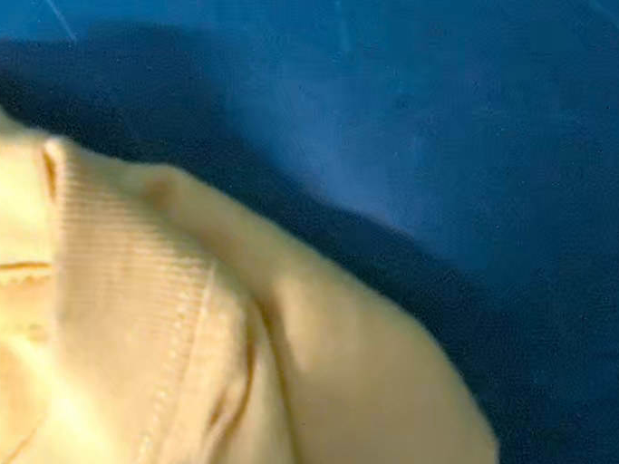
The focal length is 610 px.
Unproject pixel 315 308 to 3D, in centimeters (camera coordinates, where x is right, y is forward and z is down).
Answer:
(0.0, 8.3, 0.9)

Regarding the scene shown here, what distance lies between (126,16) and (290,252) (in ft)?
0.16

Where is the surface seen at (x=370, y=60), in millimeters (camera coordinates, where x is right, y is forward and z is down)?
(8, 89, -23)

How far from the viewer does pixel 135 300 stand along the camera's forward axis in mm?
85

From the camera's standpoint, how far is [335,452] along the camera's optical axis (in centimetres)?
8.2

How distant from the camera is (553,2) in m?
0.08

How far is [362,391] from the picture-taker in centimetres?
8.3

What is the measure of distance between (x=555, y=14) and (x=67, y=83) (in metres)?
0.08

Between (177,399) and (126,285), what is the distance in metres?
0.02

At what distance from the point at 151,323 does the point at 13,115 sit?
53 millimetres

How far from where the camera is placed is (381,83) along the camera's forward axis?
90mm

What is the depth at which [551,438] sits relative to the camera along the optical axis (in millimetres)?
90

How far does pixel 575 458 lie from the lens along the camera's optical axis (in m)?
0.09

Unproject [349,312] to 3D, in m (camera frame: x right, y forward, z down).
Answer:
(0.005, 0.084, 0.010)

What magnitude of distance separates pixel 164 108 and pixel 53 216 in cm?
2.5

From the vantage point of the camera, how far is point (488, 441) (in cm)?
8.7

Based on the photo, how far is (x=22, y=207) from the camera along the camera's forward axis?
9.3cm
